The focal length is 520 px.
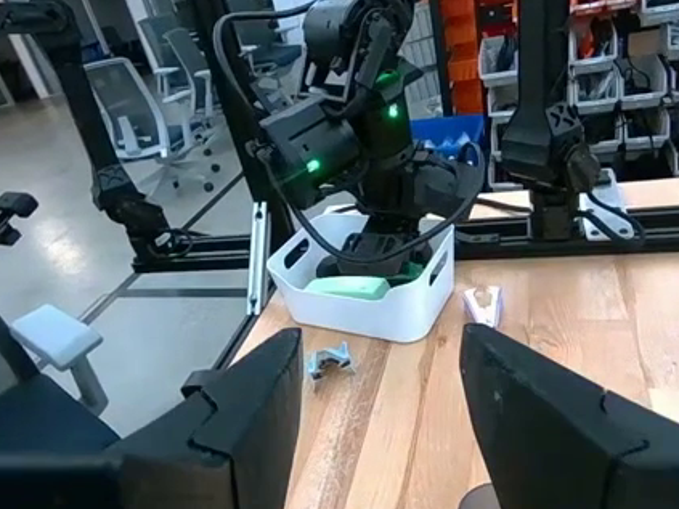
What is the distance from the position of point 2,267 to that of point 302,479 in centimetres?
355.6

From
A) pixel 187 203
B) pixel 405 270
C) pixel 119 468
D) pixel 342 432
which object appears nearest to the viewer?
pixel 119 468

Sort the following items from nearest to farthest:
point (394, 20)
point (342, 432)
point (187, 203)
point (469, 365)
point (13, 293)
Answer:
point (469, 365) → point (394, 20) → point (342, 432) → point (13, 293) → point (187, 203)

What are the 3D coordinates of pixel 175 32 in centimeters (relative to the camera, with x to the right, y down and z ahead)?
(-127.8, -172.7, 400.7)

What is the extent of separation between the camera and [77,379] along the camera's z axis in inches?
44.01

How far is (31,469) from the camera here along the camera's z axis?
0.112 ft

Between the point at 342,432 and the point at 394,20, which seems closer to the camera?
the point at 394,20

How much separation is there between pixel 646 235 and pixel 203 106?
3715mm

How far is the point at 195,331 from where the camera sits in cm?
222.6

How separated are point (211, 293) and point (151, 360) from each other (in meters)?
0.477

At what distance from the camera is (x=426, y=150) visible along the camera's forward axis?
0.475m

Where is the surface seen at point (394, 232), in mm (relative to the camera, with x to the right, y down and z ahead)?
(51, -21, 489)

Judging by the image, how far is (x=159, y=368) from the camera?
2047mm

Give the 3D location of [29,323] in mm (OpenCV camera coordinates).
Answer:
(-650, 145, 1067)

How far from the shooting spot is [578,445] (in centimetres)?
6.5

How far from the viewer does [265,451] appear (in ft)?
0.232

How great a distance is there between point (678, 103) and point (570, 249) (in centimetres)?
182.7

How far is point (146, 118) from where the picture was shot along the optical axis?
3436 millimetres

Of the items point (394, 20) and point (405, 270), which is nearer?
point (394, 20)

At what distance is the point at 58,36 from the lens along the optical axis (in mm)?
665

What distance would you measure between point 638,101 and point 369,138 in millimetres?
2031

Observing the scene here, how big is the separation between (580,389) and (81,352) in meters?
1.047

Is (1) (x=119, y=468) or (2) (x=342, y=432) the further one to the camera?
(2) (x=342, y=432)
